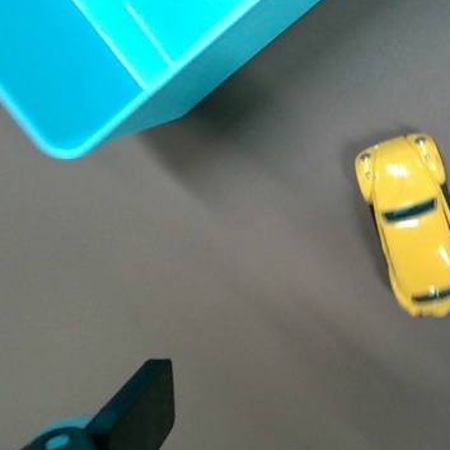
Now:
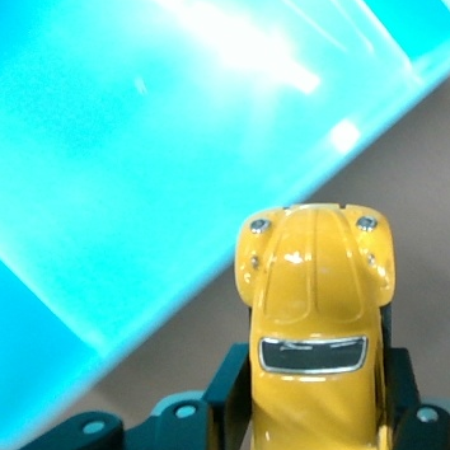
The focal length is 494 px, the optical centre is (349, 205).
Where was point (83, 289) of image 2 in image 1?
[164, 42]
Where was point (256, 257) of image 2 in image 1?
moved
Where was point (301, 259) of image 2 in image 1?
moved
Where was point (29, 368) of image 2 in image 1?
[101, 99]
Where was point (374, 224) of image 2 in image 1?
moved
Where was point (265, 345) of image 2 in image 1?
moved
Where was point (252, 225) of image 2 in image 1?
moved
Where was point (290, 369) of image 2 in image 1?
moved
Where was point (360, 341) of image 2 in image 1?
moved
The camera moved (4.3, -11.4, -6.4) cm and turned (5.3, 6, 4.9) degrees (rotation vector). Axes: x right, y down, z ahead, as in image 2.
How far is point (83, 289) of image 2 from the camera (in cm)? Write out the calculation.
Same point in image 1: (164, 42)
Lens distortion: small
With the camera's turn undone = (164, 42) rotated by (-5.3, -6, -4.9) degrees = (96, 104)
Parallax in y = 104 − 289 = -185 px
Pixels from centre = 104 − 205 = -101 px
Depth = (focal length × move down − pixels from centre × move ahead) / parallax = (494 × (-11.4) − (-101) × (-6.4)) / (-185) = (-5631.6 − 646.4) / (-185) = -6278 / (-185) = 33.9 cm
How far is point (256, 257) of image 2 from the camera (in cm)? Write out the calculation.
Same point in image 1: it moved, so can't triangulate
Depth by eye ≈ 14.6 cm
